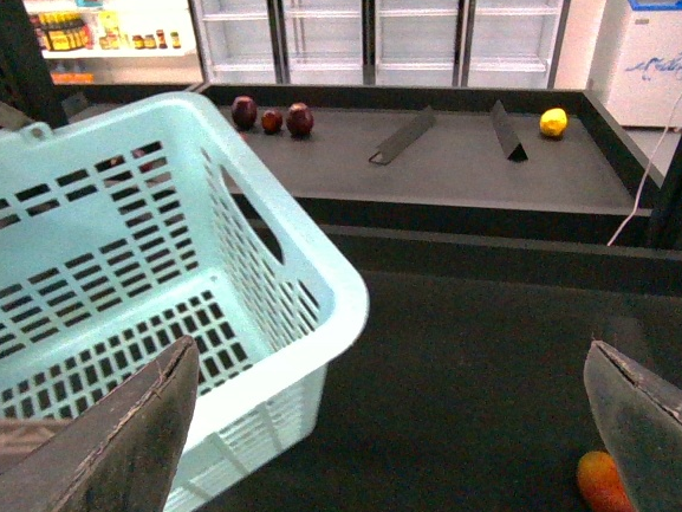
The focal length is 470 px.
### Report the depth value at the point at [30, 264].
39.6 cm

### Could you estimate how far the point at [124, 371] is from the camera?
43.5 cm

### What depth would a depth sensor at the camera report for the point at [167, 207]?
45.4 cm

### Which lies at a shorter distance from the camera: the point at [666, 214] or the point at [294, 357]?
the point at [294, 357]

### Between the point at [666, 214] and the point at [149, 207], what's the distance?
71.0 cm

### The point at [124, 371] from the point at [184, 189], distance?
17.6 cm

